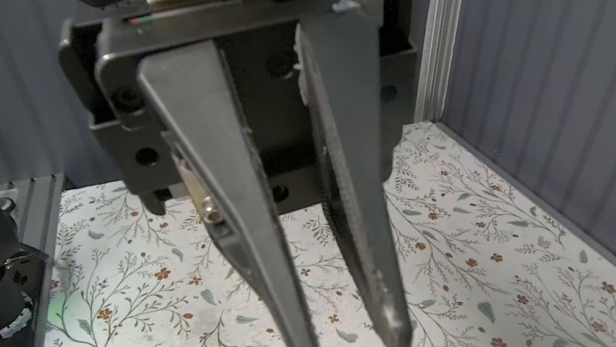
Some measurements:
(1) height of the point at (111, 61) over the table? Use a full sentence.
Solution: Relative to the table, the height of the point at (111, 61) is 35.4cm.
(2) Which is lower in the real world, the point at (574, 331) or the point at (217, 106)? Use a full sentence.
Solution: The one that's lower is the point at (574, 331).
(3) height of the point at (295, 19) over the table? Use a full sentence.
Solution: Relative to the table, the height of the point at (295, 19) is 36.1cm.
